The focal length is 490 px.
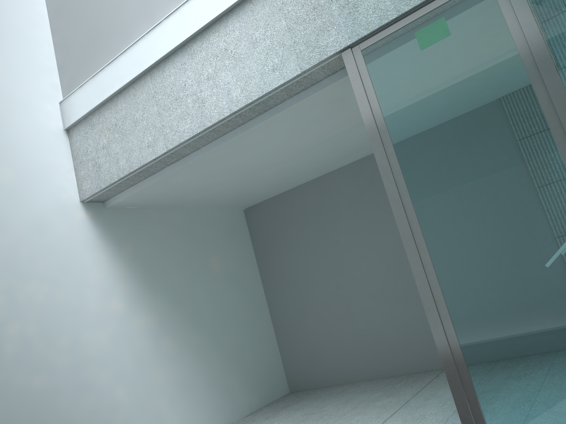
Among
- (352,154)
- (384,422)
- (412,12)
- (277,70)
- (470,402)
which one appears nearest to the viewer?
(470,402)

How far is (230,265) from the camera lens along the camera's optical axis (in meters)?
5.01

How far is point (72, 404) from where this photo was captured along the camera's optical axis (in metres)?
3.28

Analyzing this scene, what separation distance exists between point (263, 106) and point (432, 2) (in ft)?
3.73

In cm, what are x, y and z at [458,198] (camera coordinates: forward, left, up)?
(224, -80, -2)

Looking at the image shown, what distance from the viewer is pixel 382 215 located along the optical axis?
4556 mm

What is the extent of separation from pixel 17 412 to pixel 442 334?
2576mm

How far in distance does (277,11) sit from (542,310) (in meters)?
2.05

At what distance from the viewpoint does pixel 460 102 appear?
225 centimetres

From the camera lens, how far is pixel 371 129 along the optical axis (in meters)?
2.48

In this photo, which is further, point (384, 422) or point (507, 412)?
point (384, 422)

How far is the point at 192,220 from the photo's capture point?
4.80m

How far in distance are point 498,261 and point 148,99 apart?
2486mm

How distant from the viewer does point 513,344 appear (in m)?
2.09

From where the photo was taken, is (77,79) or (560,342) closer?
(560,342)

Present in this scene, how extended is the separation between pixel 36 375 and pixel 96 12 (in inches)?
106

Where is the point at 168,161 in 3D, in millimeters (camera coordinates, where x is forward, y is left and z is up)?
(3506, 821, 240)

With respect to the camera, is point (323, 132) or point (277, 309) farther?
point (277, 309)

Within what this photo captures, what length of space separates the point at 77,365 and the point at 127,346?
1.41ft

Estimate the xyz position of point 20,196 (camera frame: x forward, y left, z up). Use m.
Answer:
(3.50, 1.87, -0.01)

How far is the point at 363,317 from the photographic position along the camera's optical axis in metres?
4.63

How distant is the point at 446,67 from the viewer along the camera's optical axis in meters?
2.29

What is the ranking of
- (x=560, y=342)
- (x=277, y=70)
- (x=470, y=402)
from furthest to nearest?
(x=277, y=70), (x=470, y=402), (x=560, y=342)
